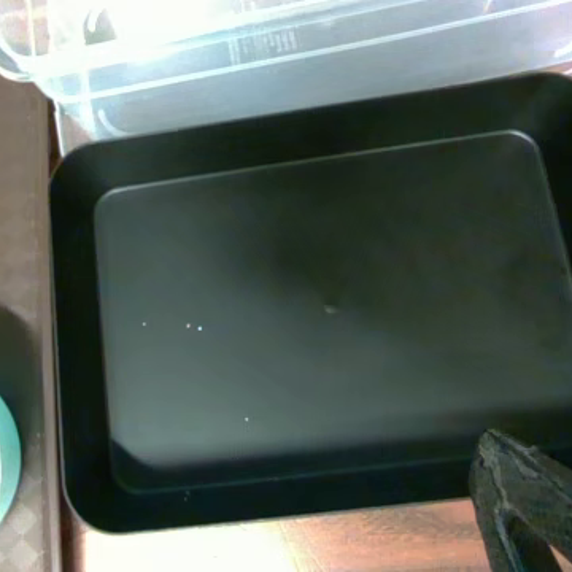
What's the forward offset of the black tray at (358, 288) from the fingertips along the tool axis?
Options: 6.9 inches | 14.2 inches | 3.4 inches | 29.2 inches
6.9 inches
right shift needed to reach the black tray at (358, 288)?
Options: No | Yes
Yes
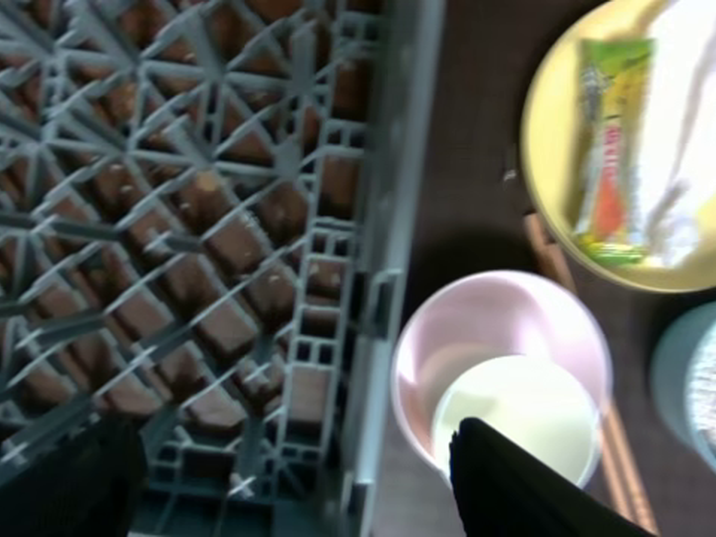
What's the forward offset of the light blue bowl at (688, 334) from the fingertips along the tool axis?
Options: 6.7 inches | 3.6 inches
6.7 inches
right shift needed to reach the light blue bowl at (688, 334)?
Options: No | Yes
Yes
